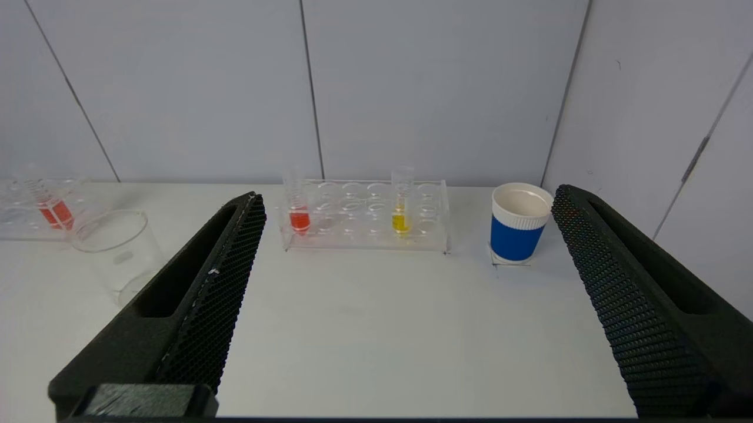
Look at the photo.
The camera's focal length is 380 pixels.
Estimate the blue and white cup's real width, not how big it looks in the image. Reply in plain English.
About 6.4 cm across.
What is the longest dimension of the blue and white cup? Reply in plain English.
It's 10.8 cm long.
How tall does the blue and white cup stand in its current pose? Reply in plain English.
I'd say 9.1 cm.
